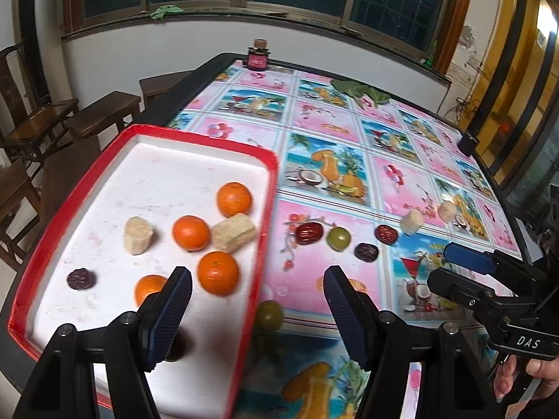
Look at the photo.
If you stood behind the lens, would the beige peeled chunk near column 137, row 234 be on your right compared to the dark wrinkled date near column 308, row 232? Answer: No
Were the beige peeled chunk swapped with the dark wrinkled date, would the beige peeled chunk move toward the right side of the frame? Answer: Yes
